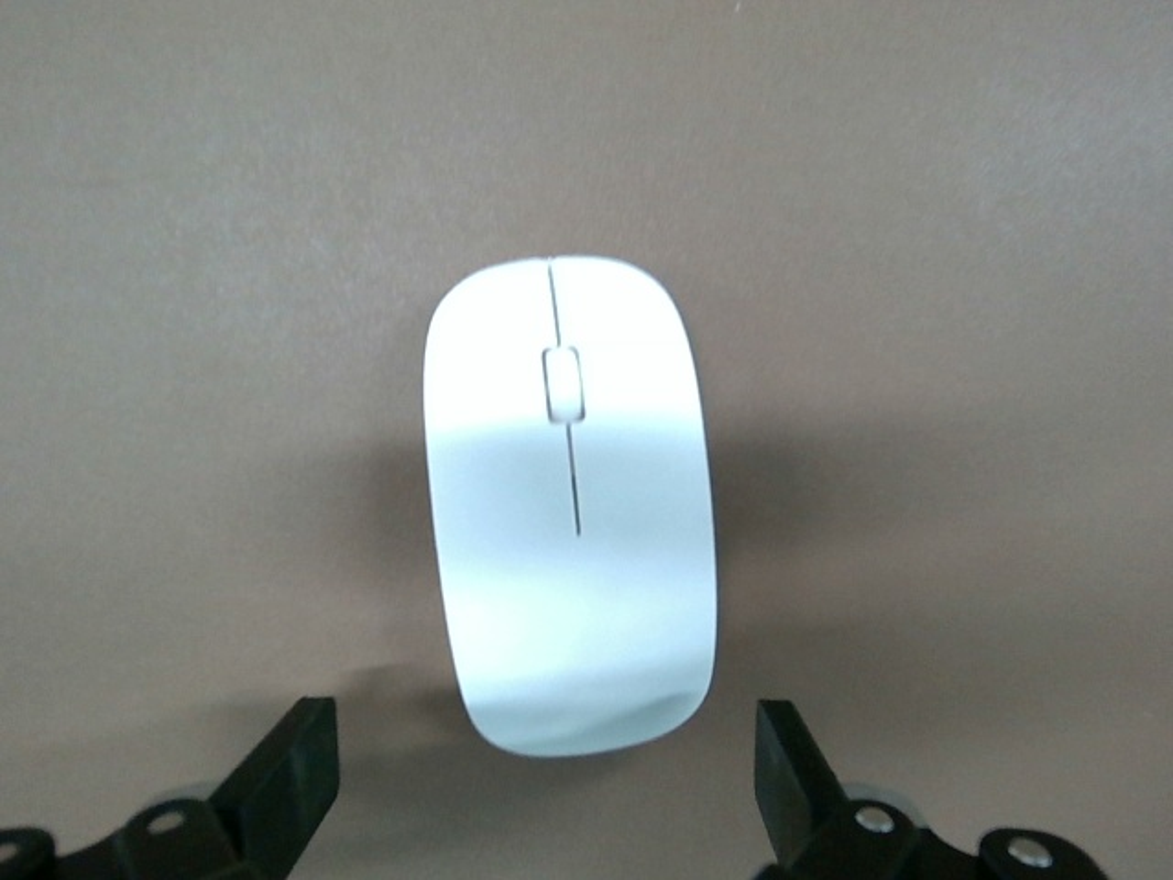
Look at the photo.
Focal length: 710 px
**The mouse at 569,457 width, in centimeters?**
5.7

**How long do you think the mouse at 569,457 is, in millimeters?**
110

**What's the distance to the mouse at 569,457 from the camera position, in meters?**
0.143

